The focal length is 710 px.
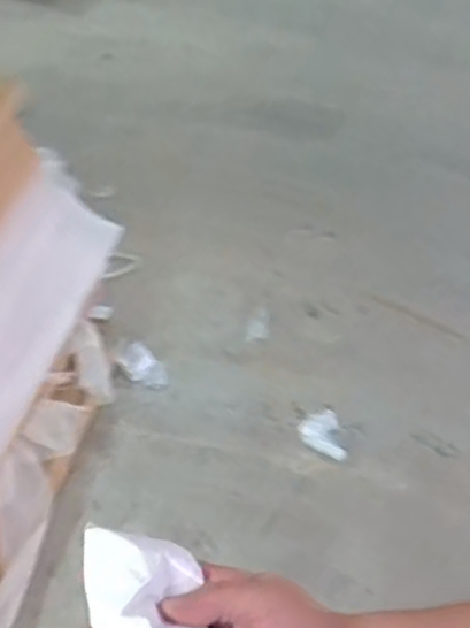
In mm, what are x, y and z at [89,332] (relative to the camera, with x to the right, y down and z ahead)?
(-314, 51, 1625)

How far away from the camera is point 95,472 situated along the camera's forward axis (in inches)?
62.02

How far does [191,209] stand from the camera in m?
2.199

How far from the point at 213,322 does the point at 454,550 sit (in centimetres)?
81.8

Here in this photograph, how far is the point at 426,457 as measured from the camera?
151.0 cm

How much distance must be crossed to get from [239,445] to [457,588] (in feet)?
1.865

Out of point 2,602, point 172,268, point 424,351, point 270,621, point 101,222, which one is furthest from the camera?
point 172,268

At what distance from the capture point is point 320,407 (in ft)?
5.374

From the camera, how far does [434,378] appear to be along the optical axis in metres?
1.623

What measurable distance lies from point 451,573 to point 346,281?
78.8cm

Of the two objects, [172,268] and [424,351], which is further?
[172,268]

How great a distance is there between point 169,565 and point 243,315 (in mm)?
1456

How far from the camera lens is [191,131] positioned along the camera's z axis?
7.409ft

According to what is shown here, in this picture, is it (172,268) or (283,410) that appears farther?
(172,268)

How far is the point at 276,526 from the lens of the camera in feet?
4.674

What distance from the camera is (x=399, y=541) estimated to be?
1357 mm

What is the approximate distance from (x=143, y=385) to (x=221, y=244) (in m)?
0.480

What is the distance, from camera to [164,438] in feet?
5.249

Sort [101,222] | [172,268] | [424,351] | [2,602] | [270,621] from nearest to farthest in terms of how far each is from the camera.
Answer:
[270,621], [2,602], [101,222], [424,351], [172,268]

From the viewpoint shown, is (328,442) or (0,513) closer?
(0,513)

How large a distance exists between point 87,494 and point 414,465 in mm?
717

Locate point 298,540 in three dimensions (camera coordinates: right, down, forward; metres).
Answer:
(0.130, 0.466, 1.408)

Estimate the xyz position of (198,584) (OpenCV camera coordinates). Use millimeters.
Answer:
(-19, 139, 353)
